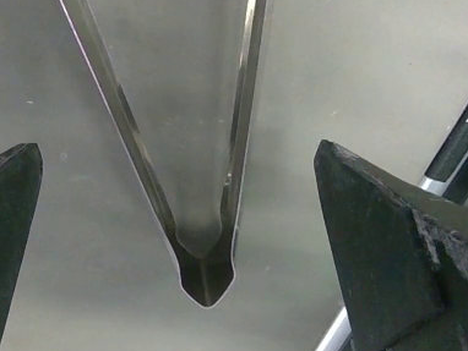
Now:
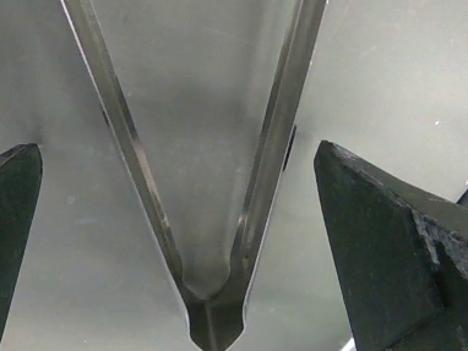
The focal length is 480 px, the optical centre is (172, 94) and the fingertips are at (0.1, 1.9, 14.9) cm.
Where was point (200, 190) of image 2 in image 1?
[185, 141]
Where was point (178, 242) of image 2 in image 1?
[169, 199]
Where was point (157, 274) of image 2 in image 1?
[151, 233]
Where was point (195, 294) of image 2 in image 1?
[189, 252]
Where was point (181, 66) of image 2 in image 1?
[159, 18]
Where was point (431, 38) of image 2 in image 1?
out of view
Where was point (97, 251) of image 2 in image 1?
[92, 210]
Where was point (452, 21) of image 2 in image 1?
out of view
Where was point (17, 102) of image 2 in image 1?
[9, 58]
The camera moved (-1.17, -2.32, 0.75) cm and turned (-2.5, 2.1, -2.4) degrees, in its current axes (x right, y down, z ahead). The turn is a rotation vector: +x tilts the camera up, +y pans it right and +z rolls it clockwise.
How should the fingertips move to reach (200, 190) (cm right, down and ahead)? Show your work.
Match in image 1: (185, 141)
Lens distortion: small
Corrected for the turn = (185, 141) rotated by (2.5, -2.1, 2.4) degrees = (166, 120)
Parallax in y = 120 - 190 = -70 px
Pixels from centre = 120 - 94 = 26 px
Depth = (focal length * move down - pixels from centre * move ahead) / parallax = (480 * (-2.32) - 26 * 0.75) / (-70) = (-1113.6 - 19.5) / (-70) = -1133.1 / (-70) = 16.2 cm
Right of the camera = (x - centre x) * depth / focal length = (200 - 172) * 16.2 / 480 = 0.9 cm
Down from the camera = (y - centre y) * depth / focal length = (190 - 94) * 16.2 / 480 = 3.2 cm
Offset = (right, down, depth) - fingertips = (0.9, 3.2, 16.2) - (0.1, 1.9, 14.9) = (0.8, 1.3, 1.3) cm
Would closing now pinch that exact spot? maybe
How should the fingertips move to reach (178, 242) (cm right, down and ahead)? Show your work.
Match in image 1: (169, 199)
Lens distortion: small
Corrected for the turn = (169, 199) rotated by (2.5, -2.1, 2.4) degrees = (148, 177)
Parallax in y = 177 - 242 = -65 px
Pixels from centre = 177 - 94 = 83 px
Depth = (focal length * move down - pixels from centre * move ahead) / parallax = (480 * (-2.32) - 83 * 0.75) / (-65) = (-1113.6 - 62.25) / (-65) = -1175.85 / (-65) = 18.1 cm
Right of the camera = (x - centre x) * depth / focal length = (178 - 172) * 18.1 / 480 = 0.2 cm
Down from the camera = (y - centre y) * depth / focal length = (242 - 94) * 18.1 / 480 = 5.6 cm
Offset = (right, down, depth) - fingertips = (0.2, 5.6, 18.1) - (0.1, 1.9, 14.9) = (0.1, 3.7, 3.2) cm
Would closing now pinch that exact spot? no
